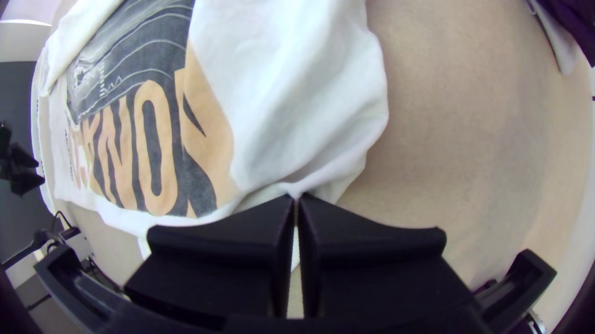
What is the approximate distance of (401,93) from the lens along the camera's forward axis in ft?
0.369

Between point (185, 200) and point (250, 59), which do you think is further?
point (185, 200)

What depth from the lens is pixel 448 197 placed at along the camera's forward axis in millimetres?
114

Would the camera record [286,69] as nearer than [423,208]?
Yes

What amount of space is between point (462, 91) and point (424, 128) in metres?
0.039

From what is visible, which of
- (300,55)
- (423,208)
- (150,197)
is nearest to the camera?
(300,55)

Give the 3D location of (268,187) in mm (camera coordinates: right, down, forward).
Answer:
(-16, 24, 110)

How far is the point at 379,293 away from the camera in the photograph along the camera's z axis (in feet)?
0.099

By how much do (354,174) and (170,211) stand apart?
0.449 ft

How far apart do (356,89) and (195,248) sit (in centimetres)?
9.2

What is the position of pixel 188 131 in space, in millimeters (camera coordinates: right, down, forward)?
(-72, -7, 127)

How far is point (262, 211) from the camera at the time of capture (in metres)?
0.071

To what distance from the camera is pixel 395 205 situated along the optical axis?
12.2cm

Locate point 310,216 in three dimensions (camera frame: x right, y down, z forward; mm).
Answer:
(4, 24, 66)

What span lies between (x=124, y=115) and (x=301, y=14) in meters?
0.171

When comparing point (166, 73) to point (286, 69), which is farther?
point (166, 73)

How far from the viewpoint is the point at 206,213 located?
0.129m

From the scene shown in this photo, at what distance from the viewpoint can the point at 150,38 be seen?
0.429 ft

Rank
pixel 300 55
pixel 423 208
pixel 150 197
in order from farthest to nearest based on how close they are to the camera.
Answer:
pixel 150 197
pixel 423 208
pixel 300 55

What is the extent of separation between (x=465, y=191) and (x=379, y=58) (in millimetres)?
108

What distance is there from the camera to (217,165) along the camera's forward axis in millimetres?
123

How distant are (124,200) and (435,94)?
27.4cm

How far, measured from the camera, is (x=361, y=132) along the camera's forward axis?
10.3 cm
